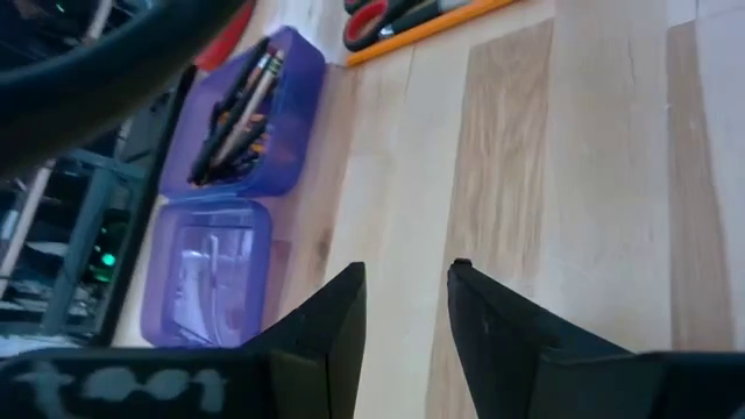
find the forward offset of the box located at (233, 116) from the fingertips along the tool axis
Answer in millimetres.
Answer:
approximately 251 millimetres
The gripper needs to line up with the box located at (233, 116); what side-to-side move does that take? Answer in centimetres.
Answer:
left: 13.9 centimetres
